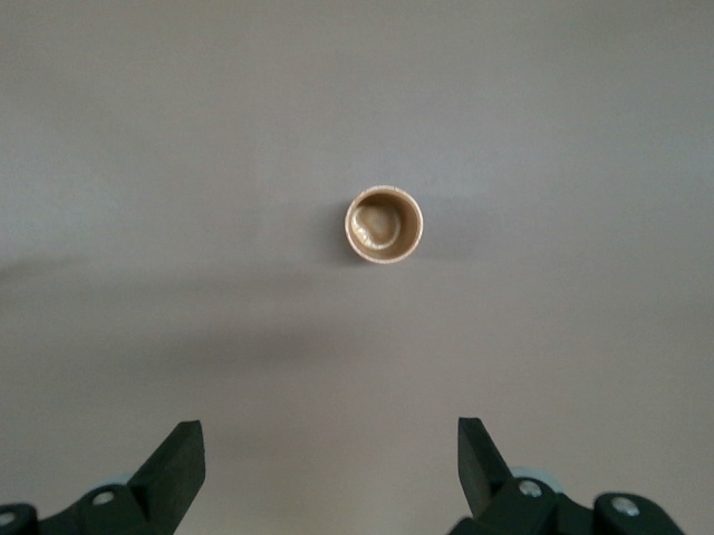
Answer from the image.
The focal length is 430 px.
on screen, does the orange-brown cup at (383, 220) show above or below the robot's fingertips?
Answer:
In the picture, the orange-brown cup at (383, 220) is above the robot's fingertips.
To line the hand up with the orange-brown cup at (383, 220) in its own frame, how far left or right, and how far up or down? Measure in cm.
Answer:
Move the gripper 4.4 cm to the right and 7.7 cm up.
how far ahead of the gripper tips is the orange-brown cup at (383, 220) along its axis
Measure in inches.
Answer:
That'd be 15.7 in.
